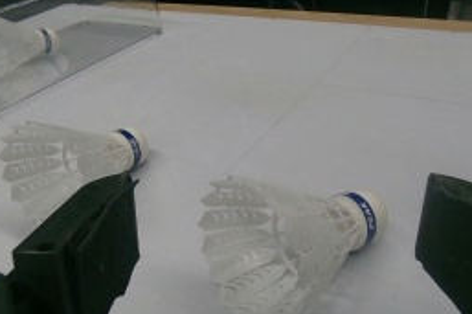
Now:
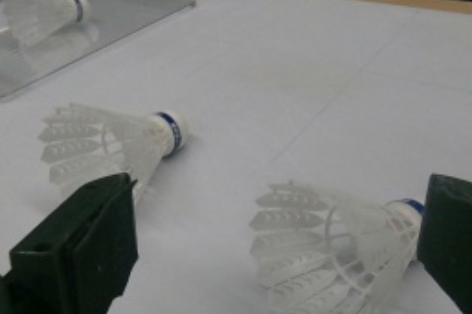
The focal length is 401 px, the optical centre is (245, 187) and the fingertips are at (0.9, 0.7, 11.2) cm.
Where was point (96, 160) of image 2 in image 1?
[58, 178]
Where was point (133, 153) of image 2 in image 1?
[93, 169]
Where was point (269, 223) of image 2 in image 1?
[217, 222]
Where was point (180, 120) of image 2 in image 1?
[141, 137]
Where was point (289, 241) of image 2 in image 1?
[239, 239]
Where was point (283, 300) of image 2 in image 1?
[235, 295]
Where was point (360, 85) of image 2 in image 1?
[315, 97]
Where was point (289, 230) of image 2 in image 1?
[238, 228]
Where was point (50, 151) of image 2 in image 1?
[11, 170]
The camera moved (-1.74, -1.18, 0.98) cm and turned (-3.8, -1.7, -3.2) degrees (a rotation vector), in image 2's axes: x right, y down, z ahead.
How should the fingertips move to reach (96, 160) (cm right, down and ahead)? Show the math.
Match in image 1: (58, 178)
Lens distortion: small
Corrected for the turn = (58, 178) rotated by (3.8, 1.7, 3.2) degrees = (73, 142)
Disparity in x = 73 - 96 = -23 px
Pixels from centre = 73 - 245 = -172 px
Depth = (focal length × move right - pixels from centre × move ahead) / disparity = (401 × (-1.74) - (-172) × 0.98) / (-23) = (-697.74 - (-168.56)) / (-23) = -529.18 / (-23) = 23.0 cm
Right of the camera = (x - centre x) × depth / focal length = (96 - 245) × 23.0 / 401 = -8.5 cm
Down from the camera = (y - centre y) × depth / focal length = (160 - 187) × 23.0 / 401 = -1.5 cm
Offset = (right, down, depth) - fingertips = (-8.5, -1.5, 23.0) - (0.9, 0.7, 11.2) = (-9.4, -2.2, 11.8) cm
Between the fingers? no
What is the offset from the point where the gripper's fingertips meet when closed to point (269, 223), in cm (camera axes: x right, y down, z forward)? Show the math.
Match in image 1: (217, 222)
Lens distortion: small
Corrected for the turn = (217, 222) rotated by (3.8, 1.7, 3.2) degrees = (228, 194)
Disparity in x = 228 - 269 = -41 px
Pixels from centre = 228 - 245 = -17 px
Depth = (focal length × move right - pixels from centre × move ahead) / disparity = (401 × (-1.74) - (-17) × 0.98) / (-41) = (-697.74 - (-16.66)) / (-41) = -681.08 / (-41) = 16.6 cm
Right of the camera = (x - centre x) × depth / focal length = (269 - 245) × 16.6 / 401 = 1.0 cm
Down from the camera = (y - centre y) × depth / focal length = (223 - 187) × 16.6 / 401 = 1.5 cm
Offset = (right, down, depth) - fingertips = (1.0, 1.5, 16.6) - (0.9, 0.7, 11.2) = (0.1, 0.8, 5.4) cm
Between the fingers? no
